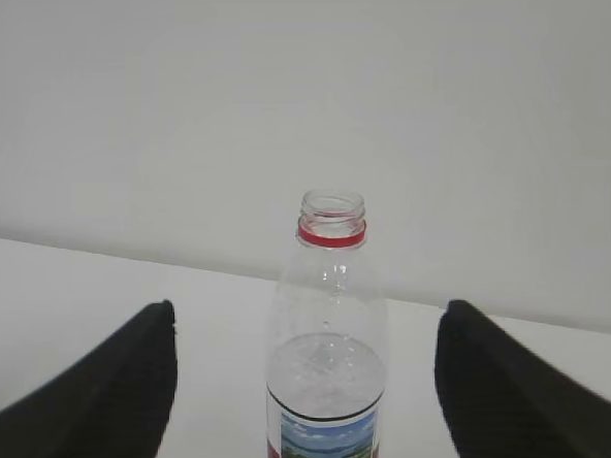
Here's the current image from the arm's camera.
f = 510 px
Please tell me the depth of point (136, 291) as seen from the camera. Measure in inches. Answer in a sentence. It's about 22.6 in away.
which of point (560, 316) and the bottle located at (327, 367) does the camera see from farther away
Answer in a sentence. Point (560, 316) is the more distant one.
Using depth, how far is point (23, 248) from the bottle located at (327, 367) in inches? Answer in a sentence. I get 22.0 in.
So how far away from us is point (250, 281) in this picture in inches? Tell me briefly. About 23.3 in.
